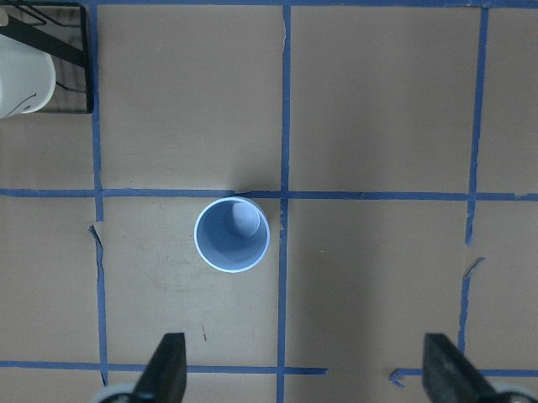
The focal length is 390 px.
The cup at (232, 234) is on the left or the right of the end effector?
Pretty sure it's left.
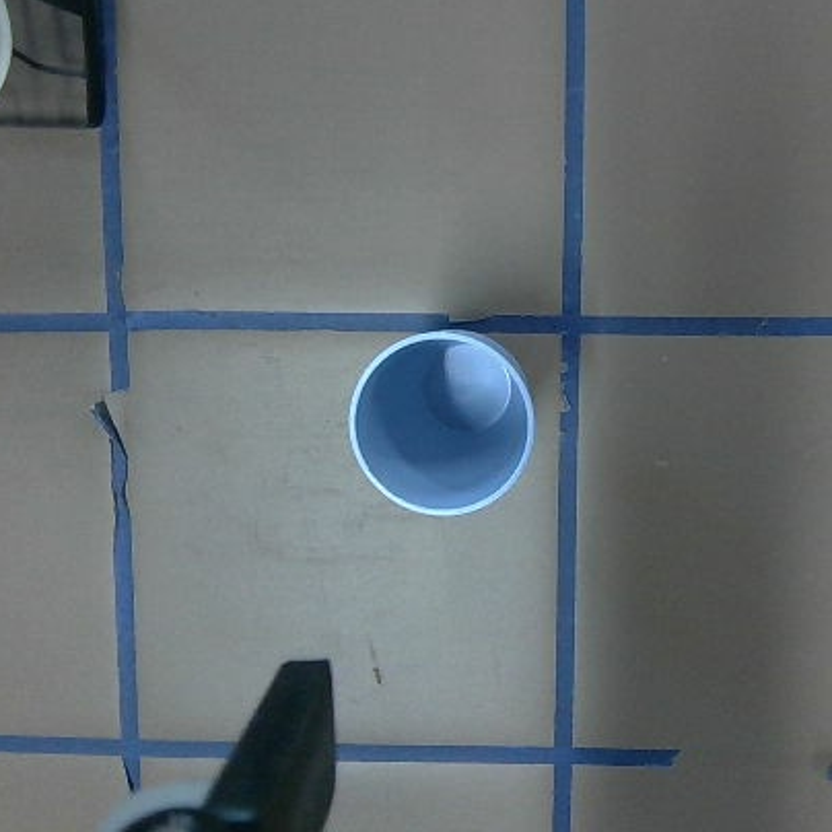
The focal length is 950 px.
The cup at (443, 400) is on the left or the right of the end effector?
Pretty sure it's left.
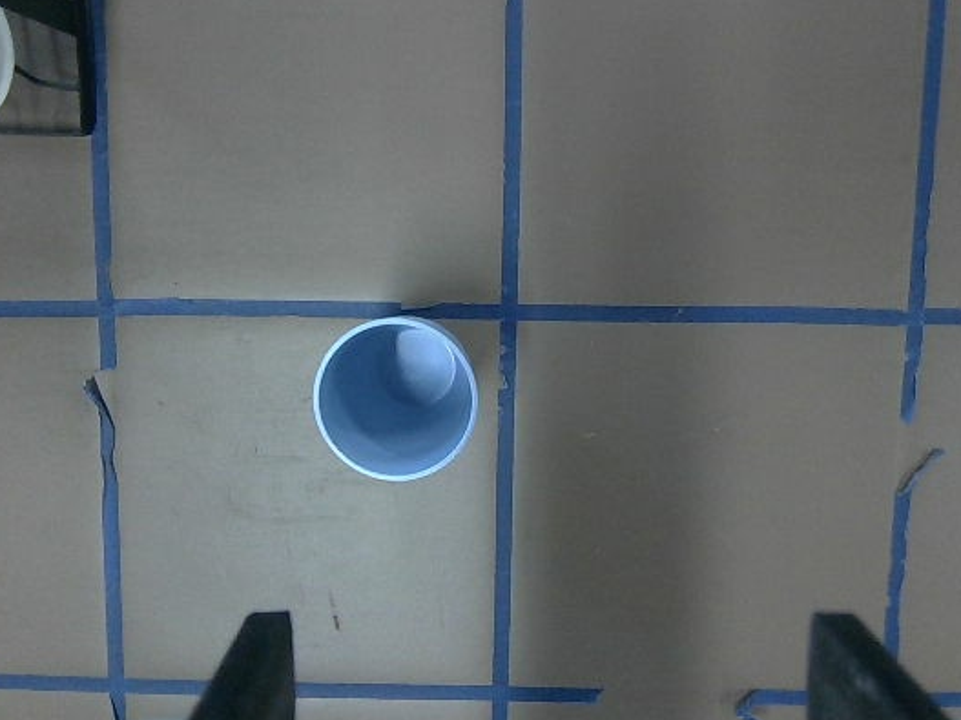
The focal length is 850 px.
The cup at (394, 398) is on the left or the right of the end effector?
Pretty sure it's left.
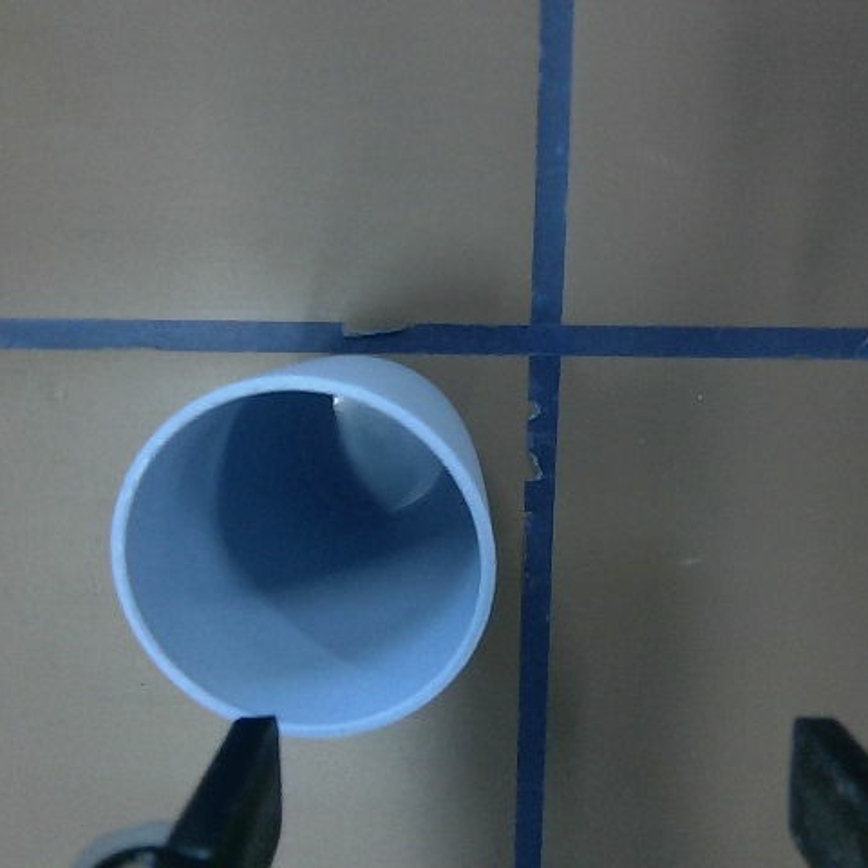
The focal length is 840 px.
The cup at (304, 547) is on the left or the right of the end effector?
Pretty sure it's left.
